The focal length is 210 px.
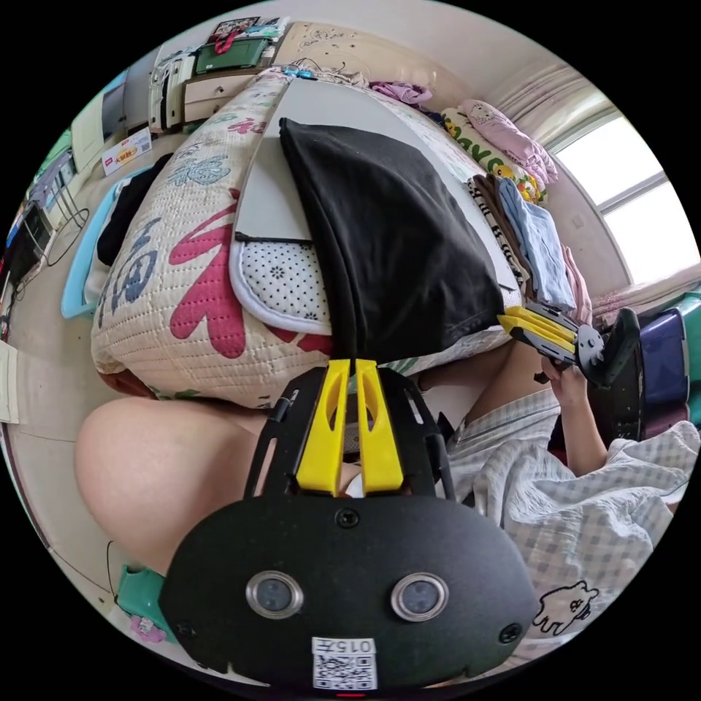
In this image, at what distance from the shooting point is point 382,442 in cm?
7.2

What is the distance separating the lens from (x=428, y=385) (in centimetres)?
68.2

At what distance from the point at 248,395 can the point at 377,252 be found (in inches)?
6.89

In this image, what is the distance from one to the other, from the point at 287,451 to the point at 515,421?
0.430 m

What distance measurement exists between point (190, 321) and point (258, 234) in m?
0.082

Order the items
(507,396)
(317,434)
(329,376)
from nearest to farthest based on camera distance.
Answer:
(317,434), (329,376), (507,396)

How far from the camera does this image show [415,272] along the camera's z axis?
174 mm

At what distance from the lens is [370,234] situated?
0.545 ft

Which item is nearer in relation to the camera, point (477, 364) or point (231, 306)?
point (231, 306)

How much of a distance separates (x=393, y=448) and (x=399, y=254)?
0.166 metres

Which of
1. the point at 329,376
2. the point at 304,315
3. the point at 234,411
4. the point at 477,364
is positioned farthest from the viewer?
the point at 477,364

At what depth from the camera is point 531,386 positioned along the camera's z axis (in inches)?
13.11

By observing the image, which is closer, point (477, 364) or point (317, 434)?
point (317, 434)

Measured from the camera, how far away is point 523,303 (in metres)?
0.342

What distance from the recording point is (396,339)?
186mm

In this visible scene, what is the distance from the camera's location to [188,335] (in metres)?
0.117

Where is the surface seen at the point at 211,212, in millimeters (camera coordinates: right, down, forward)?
(-125, -126, 126)

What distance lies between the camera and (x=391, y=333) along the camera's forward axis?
0.592 ft

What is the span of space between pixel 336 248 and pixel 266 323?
77 mm

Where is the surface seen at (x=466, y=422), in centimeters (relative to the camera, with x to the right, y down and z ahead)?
(25.2, 14.7, 40.6)

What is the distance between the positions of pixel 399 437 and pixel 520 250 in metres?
0.541

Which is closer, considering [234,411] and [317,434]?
[317,434]

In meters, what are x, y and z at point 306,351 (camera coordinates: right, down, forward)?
(-0.039, -0.004, 0.163)
